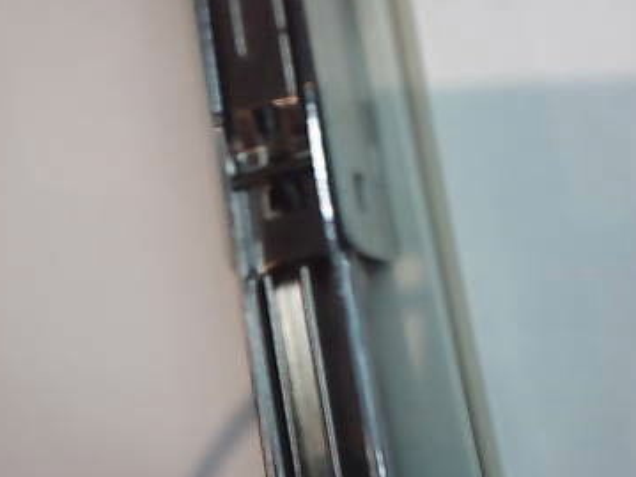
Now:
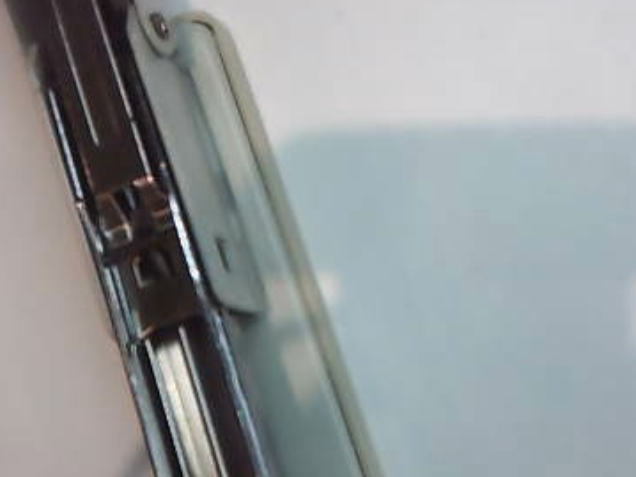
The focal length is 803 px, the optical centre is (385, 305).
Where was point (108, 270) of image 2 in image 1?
[237, 195]
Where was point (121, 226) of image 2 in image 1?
[256, 148]
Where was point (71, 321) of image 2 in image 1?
[203, 267]
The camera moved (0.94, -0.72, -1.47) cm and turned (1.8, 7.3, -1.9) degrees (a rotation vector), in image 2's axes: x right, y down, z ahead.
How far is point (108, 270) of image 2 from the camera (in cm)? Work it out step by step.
Same point in image 1: (237, 195)
Lens distortion: small
Corrected for the turn = (237, 195) rotated by (-1.8, -7.3, 1.9) degrees = (132, 211)
Shift in y = 211 - 270 = -59 px
Pixels from centre = 211 - 305 = -94 px
Depth = (focal length * move down - pixels from centre * move ahead) / shift = (803 * (-0.72) - (-94) * (-1.47)) / (-59) = (-578.16 - 138.18) / (-59) = -716.34 / (-59) = 12.1 cm
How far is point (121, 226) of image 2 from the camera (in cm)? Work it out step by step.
Same point in image 1: (256, 148)
Lens distortion: small
Corrected for the turn = (256, 148) rotated by (-1.8, -7.3, 1.9) degrees = (154, 164)
Shift in y = 164 - 226 = -62 px
Pixels from centre = 164 - 305 = -141 px
Depth = (focal length * move down - pixels from centre * move ahead) / shift = (803 * (-0.72) - (-141) * (-1.47)) / (-62) = (-578.16 - 207.27) / (-62) = -785.43 / (-62) = 12.7 cm
